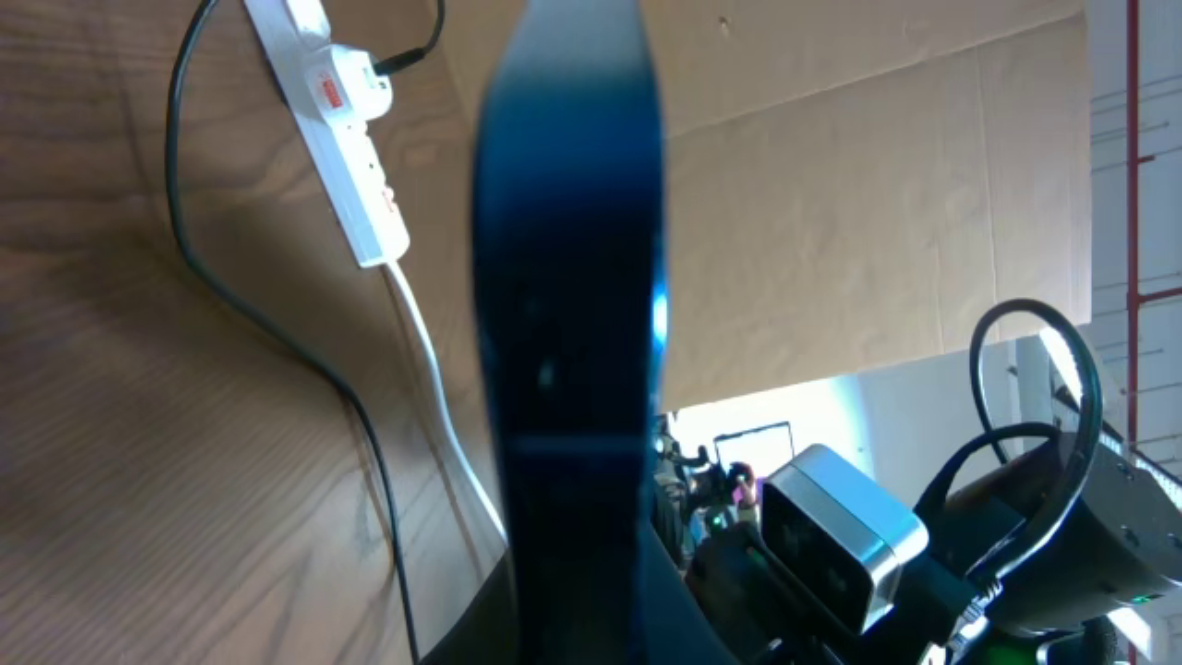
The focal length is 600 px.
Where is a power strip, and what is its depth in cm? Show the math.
Location: (338, 95)
Opposite edges: (306, 137), (392, 99)
Size in pixels = √((392 - 306)² + (137 - 99)²) = 94 px
Actual size ≈ 6.6 cm
Depth = focal length · actual size / size in pixels = 600 · 6.6 / 94 = 42.1 cm
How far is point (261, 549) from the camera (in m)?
0.301
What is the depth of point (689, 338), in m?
0.933
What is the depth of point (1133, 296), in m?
3.240
